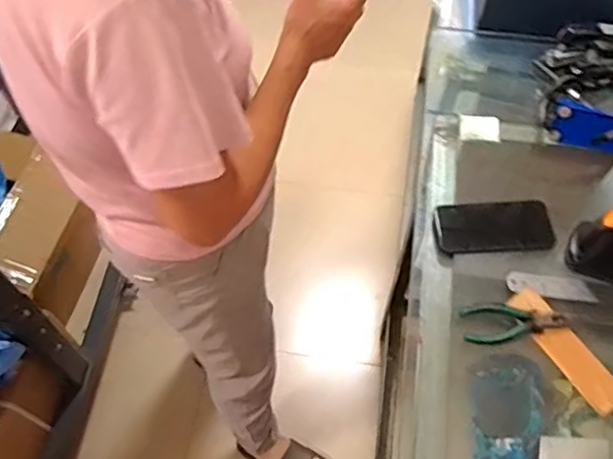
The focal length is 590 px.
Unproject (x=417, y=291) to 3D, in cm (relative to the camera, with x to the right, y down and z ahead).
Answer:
(16.0, 9.1, 84.0)

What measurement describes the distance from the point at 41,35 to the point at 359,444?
4.326 ft

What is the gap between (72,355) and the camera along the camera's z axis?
4.699 ft

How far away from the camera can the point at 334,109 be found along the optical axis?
2.312 m

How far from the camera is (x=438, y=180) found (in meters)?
0.920

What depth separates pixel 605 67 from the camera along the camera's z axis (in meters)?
1.004

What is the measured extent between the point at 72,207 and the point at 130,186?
1032 millimetres

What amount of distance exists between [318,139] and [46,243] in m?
1.125

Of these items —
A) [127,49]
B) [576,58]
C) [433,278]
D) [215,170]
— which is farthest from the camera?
[576,58]

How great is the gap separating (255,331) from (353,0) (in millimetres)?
602

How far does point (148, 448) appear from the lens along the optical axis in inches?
64.27

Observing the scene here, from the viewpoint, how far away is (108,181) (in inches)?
28.18

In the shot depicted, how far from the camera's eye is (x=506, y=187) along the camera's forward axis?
1.237 m

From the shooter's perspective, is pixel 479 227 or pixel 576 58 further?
pixel 576 58

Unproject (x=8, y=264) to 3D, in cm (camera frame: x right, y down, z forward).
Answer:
(-80.0, 9.7, 156.3)

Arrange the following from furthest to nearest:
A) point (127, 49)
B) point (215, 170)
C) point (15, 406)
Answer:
1. point (15, 406)
2. point (215, 170)
3. point (127, 49)

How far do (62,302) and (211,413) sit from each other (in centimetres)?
56.6

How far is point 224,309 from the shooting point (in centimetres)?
95.9

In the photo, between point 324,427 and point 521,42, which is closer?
point 521,42

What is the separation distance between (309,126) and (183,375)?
111.7cm

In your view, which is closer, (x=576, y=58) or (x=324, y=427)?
(x=576, y=58)

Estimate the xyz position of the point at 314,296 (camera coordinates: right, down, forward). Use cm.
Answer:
(2.6, 22.1, 187.9)

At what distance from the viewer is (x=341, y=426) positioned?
5.177 feet
